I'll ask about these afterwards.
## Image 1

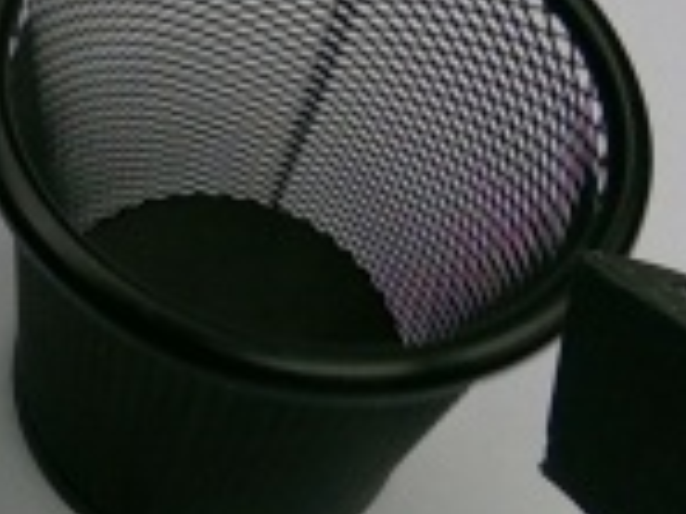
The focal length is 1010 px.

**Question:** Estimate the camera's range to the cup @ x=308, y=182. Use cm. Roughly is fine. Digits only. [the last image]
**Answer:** 22

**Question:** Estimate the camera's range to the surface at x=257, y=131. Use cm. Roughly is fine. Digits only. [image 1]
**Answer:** 21

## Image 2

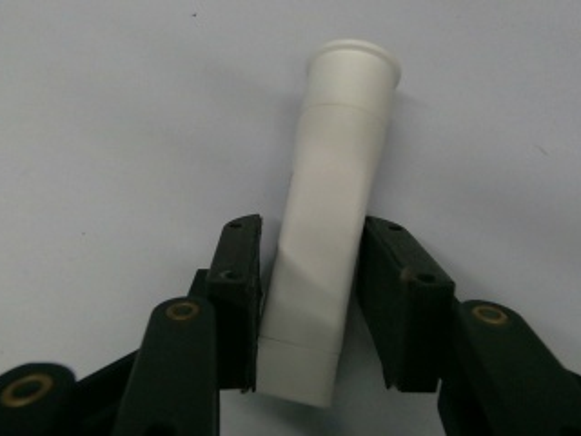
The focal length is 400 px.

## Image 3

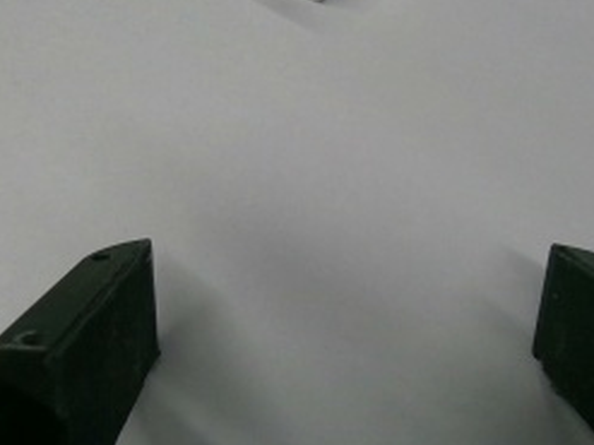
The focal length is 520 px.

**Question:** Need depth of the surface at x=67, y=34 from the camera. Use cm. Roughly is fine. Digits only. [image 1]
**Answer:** 16

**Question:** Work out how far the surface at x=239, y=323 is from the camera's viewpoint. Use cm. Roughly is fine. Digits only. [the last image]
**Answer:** 10

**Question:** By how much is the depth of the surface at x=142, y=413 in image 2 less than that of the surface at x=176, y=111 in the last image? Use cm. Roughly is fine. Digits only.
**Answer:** 9

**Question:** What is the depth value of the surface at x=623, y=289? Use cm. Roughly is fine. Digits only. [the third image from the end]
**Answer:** 10

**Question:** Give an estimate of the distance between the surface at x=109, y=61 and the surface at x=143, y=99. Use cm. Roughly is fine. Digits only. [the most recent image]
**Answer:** 2

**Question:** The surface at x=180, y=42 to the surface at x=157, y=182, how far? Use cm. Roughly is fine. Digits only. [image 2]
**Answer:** 5

